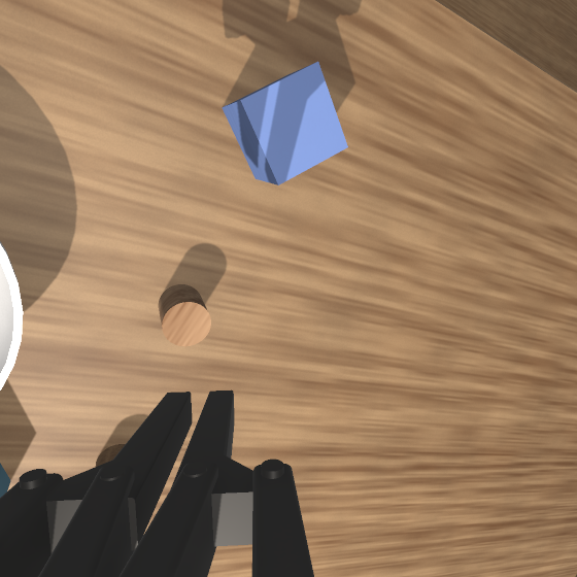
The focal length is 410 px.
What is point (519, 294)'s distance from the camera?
31.8 centimetres

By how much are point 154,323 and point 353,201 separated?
135mm

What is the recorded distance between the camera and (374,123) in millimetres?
231

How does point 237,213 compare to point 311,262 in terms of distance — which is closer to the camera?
point 237,213

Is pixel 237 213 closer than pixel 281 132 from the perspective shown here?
No

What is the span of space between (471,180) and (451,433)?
208 millimetres

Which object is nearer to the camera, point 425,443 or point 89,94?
point 89,94

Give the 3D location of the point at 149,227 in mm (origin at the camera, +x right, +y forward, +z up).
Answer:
(-70, 207, 31)

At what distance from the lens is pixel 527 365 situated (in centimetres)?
34.9

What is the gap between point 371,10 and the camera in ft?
0.69

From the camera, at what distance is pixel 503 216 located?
0.29 m

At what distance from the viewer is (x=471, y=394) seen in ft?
1.10

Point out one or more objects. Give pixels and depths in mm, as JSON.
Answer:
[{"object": "cylinder", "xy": [183, 315], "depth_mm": 198}, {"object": "cube", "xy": [286, 126], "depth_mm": 177}]

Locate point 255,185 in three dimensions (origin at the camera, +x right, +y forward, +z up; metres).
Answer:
(-0.018, 0.219, 0.055)

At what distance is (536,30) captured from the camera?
109.4 centimetres

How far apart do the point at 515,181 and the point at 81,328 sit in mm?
289

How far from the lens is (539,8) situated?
1.08 meters

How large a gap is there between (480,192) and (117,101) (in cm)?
22.6
